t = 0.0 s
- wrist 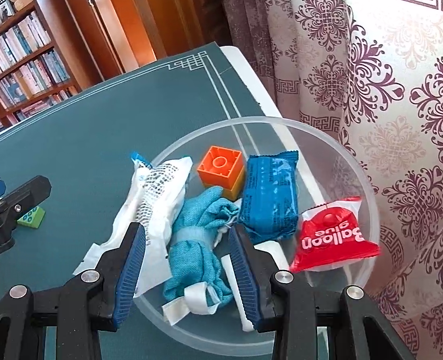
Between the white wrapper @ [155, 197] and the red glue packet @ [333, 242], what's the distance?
0.135 m
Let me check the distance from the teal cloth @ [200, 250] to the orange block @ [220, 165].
0.083 m
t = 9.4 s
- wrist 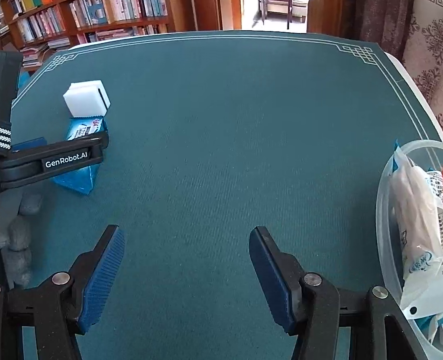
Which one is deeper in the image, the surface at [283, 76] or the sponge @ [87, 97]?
the surface at [283, 76]
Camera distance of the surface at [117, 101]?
0.315 m
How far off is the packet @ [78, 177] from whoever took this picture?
0.221 m
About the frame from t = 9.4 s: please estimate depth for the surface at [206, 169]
0.237 m
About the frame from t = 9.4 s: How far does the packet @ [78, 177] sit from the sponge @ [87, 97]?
0.118 m
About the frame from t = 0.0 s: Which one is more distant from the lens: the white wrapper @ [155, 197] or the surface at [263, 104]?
the surface at [263, 104]
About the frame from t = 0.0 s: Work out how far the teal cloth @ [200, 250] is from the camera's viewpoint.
0.180 m
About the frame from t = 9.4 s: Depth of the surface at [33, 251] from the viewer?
0.184 m
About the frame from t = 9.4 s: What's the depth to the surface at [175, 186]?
0.227 m
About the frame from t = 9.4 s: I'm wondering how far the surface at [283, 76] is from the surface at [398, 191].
0.230 m
